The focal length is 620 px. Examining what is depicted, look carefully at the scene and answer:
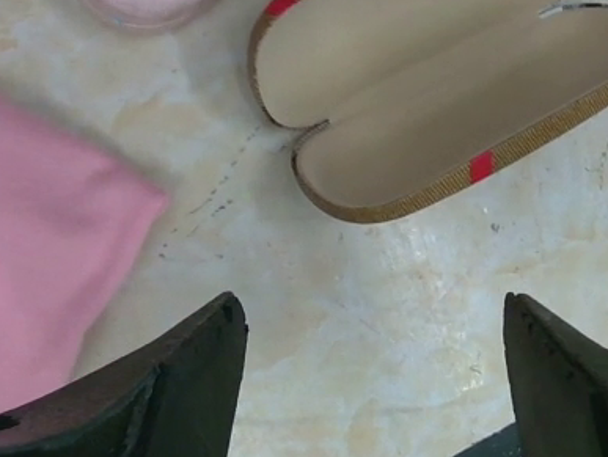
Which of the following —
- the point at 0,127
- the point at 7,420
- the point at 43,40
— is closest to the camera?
the point at 7,420

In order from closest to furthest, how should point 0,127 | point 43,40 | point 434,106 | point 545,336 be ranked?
point 545,336 → point 0,127 → point 43,40 → point 434,106

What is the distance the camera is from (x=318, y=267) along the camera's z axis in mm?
247

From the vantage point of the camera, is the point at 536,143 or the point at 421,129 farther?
the point at 421,129

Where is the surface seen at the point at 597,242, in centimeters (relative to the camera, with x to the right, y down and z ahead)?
(13.8, 0.7, 27.5)

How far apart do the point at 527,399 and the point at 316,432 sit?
14.0 centimetres

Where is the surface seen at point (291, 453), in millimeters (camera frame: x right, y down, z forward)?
(-5, 89, 245)

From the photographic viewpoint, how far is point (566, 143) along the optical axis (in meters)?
0.271

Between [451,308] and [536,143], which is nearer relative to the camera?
[536,143]

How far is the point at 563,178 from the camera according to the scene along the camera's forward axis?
0.887ft

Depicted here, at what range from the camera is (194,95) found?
0.237 metres

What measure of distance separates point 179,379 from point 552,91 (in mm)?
180

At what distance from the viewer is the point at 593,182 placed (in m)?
0.274

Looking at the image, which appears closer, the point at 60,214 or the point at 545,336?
the point at 545,336

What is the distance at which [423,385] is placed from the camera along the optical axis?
257mm

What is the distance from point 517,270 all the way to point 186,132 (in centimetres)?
15.2

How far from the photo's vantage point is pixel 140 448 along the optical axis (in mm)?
88

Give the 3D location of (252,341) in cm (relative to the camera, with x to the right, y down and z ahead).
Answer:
(-2.0, 4.4, 24.2)

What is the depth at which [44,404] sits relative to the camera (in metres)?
0.089

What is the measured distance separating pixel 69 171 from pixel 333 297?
0.351ft

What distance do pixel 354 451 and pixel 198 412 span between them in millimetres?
154

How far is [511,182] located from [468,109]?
1.84 inches

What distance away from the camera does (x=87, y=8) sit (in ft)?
0.751
